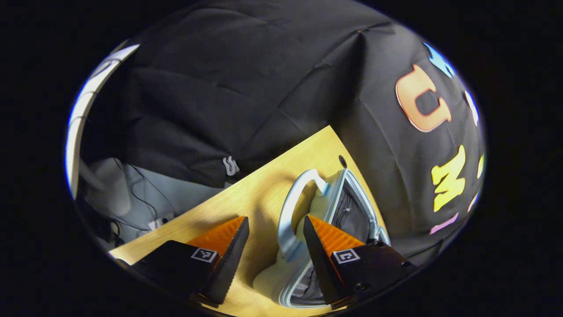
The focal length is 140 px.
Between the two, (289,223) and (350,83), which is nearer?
(289,223)

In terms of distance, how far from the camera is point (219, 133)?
1.737ft

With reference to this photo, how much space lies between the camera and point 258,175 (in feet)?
0.619

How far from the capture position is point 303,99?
0.501m

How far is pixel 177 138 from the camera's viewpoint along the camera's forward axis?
0.426 metres

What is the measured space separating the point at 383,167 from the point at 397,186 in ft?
0.447

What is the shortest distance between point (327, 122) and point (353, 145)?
150 millimetres

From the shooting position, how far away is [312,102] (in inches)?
19.72

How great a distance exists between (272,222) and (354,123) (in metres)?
0.490

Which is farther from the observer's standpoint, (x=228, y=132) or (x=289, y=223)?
(x=228, y=132)

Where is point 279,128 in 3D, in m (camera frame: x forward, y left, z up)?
(0.600, 0.007, 0.159)

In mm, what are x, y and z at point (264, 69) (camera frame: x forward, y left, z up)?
(345, 52, 320)

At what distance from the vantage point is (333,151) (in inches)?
15.77

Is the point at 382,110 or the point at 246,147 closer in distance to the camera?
the point at 382,110

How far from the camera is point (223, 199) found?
0.140 m

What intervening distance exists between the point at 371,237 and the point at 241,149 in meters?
0.663

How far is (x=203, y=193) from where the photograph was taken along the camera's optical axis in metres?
0.606

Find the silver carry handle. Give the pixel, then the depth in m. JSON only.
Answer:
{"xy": [288, 211], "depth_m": 0.131}
